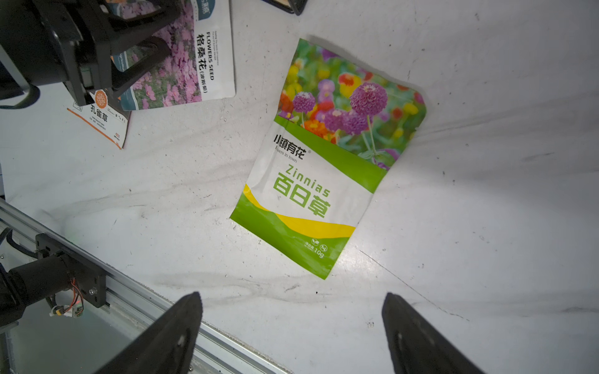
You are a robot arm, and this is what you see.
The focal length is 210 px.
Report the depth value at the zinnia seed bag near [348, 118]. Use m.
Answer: 0.178
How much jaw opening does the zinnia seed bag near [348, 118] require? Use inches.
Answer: 4.4
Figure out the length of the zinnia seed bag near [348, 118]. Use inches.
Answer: 6.9
